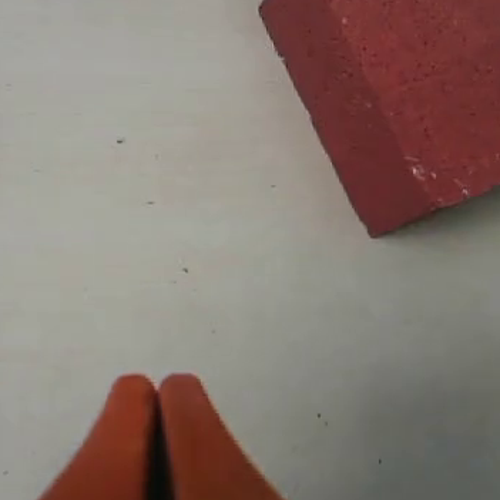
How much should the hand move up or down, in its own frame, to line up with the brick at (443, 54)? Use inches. You'd move 1.7 inches up.
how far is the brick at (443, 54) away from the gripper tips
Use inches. Something like 8.7 inches.
